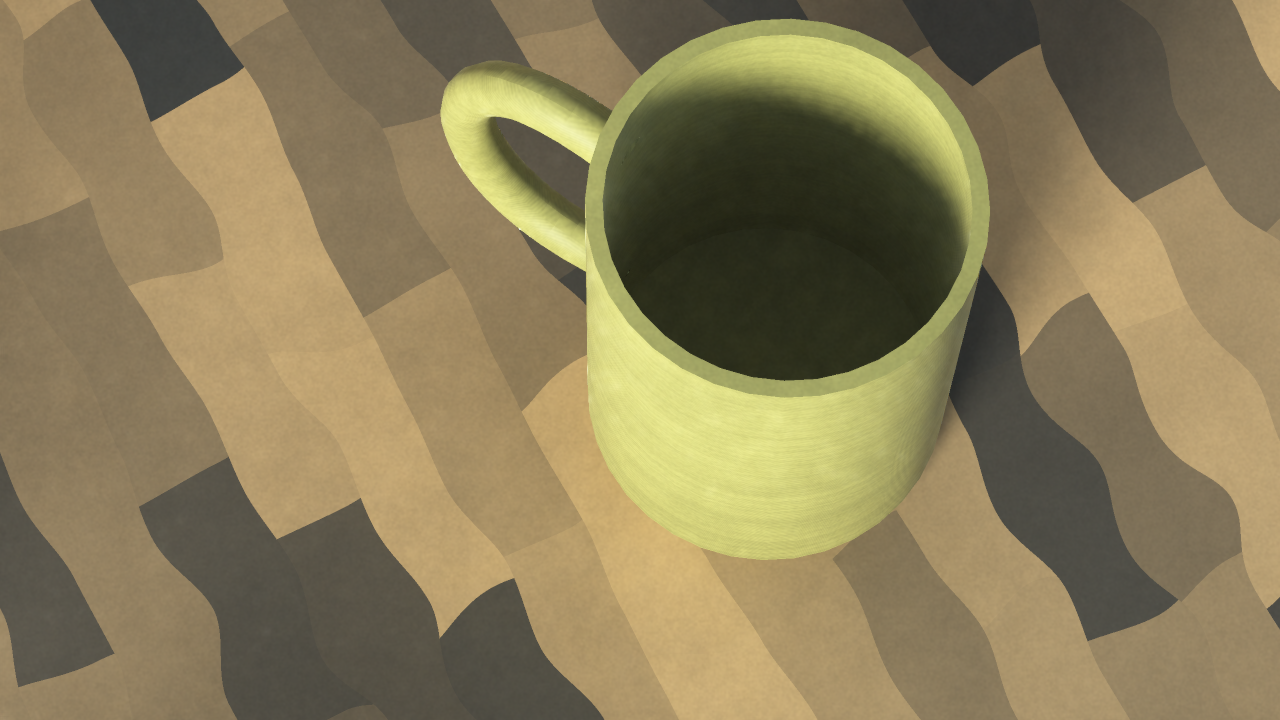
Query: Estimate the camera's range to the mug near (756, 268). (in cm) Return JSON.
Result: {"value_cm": 79.2}
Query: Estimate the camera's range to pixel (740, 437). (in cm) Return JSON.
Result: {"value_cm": 70.7}
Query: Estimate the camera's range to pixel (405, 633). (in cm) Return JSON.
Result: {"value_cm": 77.3}
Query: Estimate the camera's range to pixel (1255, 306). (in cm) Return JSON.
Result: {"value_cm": 79.5}
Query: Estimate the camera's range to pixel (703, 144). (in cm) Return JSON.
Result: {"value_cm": 74.5}
